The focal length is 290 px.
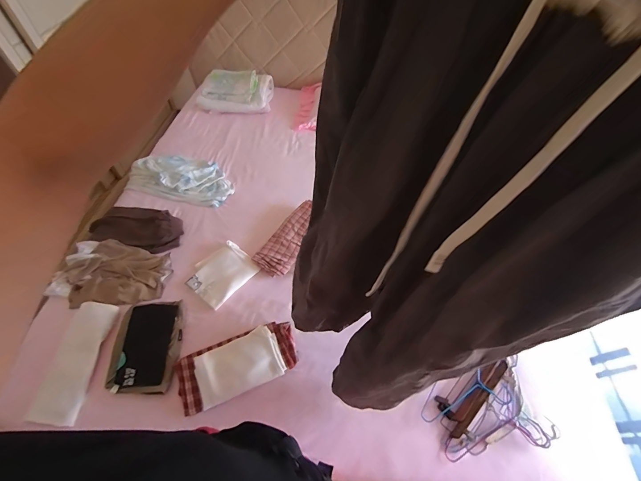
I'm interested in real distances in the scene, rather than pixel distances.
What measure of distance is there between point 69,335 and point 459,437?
1215 mm

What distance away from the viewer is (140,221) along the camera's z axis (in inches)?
46.74

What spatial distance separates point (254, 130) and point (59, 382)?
1.32 metres

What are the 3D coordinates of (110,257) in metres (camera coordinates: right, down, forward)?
(-0.785, 0.062, 1.086)

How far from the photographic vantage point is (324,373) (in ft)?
3.01

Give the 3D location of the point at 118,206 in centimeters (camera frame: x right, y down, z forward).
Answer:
(-87.0, -14.6, 125.2)

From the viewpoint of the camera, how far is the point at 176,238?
3.831ft

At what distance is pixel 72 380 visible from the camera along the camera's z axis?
2.732 feet

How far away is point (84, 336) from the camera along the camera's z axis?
0.90 m

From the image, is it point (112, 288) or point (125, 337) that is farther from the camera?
point (112, 288)

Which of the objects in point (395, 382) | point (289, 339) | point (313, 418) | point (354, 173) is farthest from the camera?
point (289, 339)

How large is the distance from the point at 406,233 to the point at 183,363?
0.84 m

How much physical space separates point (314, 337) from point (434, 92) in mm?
849

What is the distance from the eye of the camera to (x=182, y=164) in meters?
1.36

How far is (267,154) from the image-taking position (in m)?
1.50

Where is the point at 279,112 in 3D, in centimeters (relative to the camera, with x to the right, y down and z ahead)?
(-23.9, -75.6, 171.8)

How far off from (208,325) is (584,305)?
989mm

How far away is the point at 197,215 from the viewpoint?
4.158 feet

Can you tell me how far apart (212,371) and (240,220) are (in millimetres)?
634

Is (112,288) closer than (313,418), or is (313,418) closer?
(313,418)

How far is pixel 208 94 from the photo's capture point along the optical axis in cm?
162.0

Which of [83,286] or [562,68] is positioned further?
[83,286]

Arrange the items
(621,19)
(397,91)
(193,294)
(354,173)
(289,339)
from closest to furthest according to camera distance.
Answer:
(621,19)
(397,91)
(354,173)
(289,339)
(193,294)
